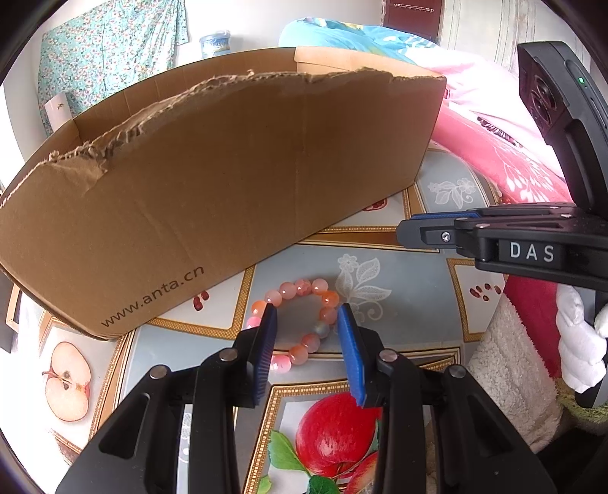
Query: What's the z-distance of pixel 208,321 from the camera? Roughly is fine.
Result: 12 centimetres
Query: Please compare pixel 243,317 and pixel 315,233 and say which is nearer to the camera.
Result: pixel 243,317
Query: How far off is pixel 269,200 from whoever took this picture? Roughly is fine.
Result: 12 centimetres
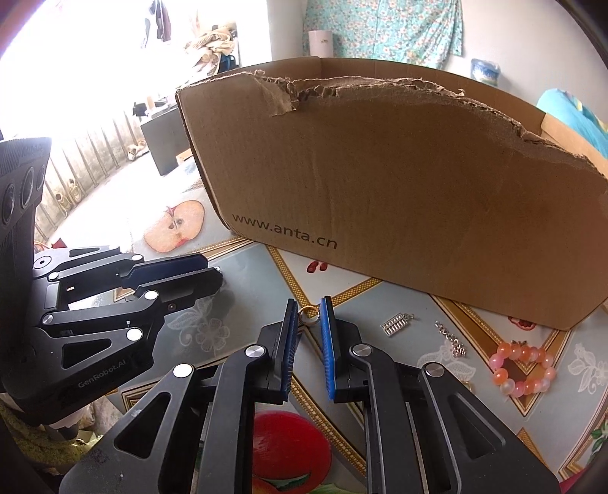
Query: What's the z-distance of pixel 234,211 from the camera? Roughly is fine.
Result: 15 centimetres
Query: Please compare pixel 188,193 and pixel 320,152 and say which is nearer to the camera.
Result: pixel 320,152
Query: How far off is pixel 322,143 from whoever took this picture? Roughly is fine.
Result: 8 centimetres
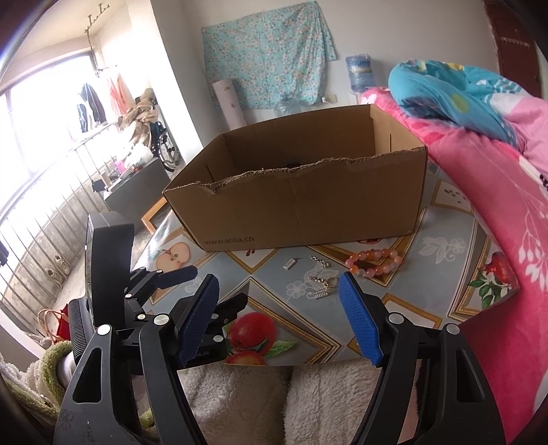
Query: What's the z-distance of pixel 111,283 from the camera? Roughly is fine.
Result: 9 centimetres
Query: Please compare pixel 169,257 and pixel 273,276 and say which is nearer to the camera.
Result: pixel 273,276
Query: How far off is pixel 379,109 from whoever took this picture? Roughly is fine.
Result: 26 centimetres
